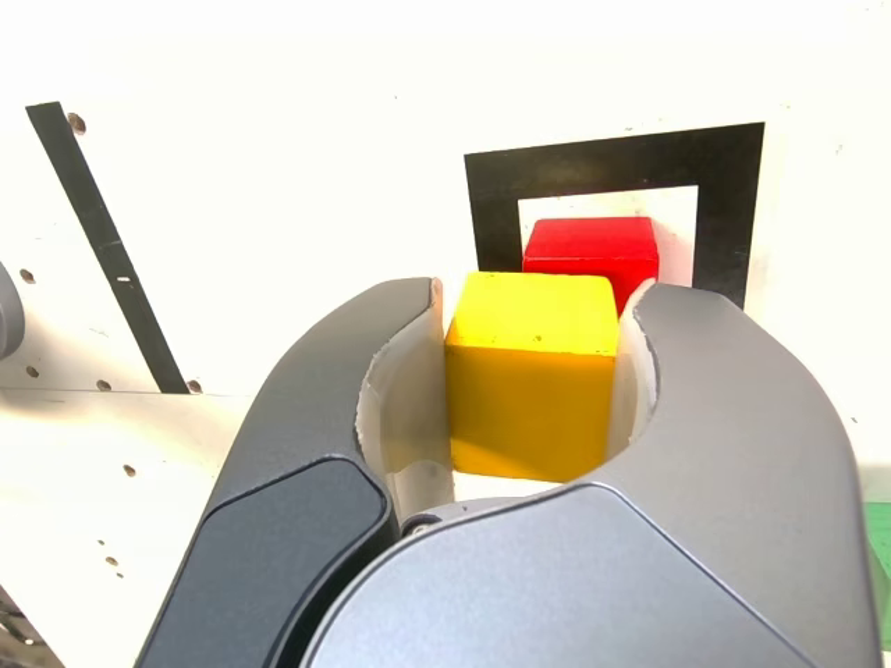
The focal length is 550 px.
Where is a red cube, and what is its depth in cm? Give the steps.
Location: (614, 249)
Endpoints: (524, 265), (657, 265)
Size in pixels = 657 - 524 = 133 px
Actual size: about 3.9 cm
Distance = focal length * actual size / size in pixels = 550 * 3.9 / 133 = 16.1 cm
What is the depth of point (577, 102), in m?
0.18
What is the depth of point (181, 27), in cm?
20.1
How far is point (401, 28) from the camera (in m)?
0.18
